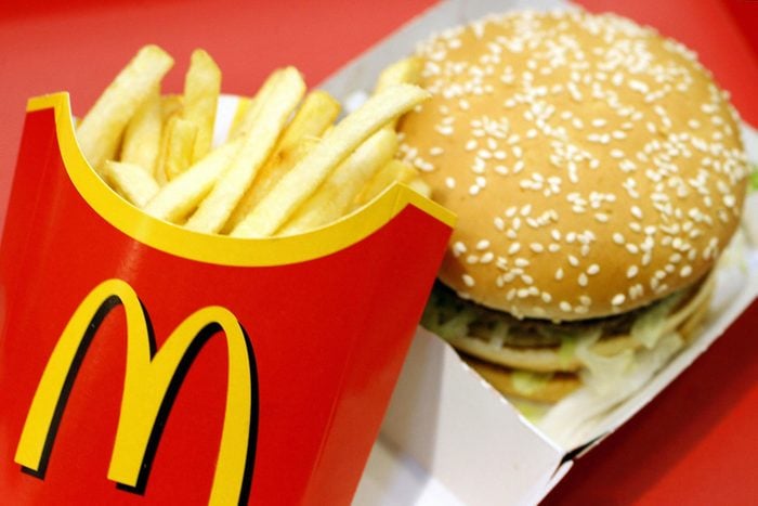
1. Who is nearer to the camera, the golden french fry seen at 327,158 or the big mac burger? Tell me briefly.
Going with the golden french fry.
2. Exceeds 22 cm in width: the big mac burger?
No.
